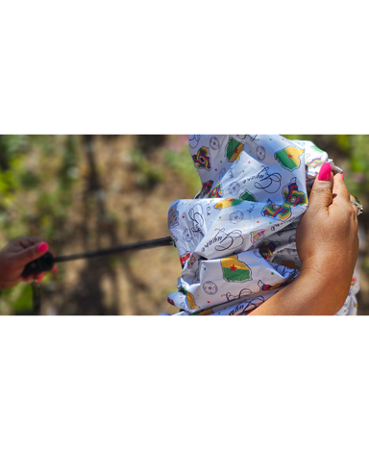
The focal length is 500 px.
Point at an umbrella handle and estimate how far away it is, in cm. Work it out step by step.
Position in the image: (39, 264)
Endpoints: (22, 274), (53, 258)
Size in pixels = sqrt((53 - 22)^2 + (274 - 258)^2) = 35 px
Physical size ≈ 6.2 cm
Distance from the camera = focal length * physical size / size in pixels = 500 * 6.2 / 35 = 88.6 cm
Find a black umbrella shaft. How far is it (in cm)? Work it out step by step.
Position in the image: (51, 260)
Endpoints: (24, 267), (172, 240)
Size in pixels = sqrt((172 - 24)^2 + (267 - 240)^2) = 150 px
Physical size ≈ 26.9 cm
Distance from the camera = focal length * physical size / size in pixels = 500 * 26.9 / 150 = 89.7 cm
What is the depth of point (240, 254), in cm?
65.7
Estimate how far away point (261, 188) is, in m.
0.678
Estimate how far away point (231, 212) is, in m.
0.670
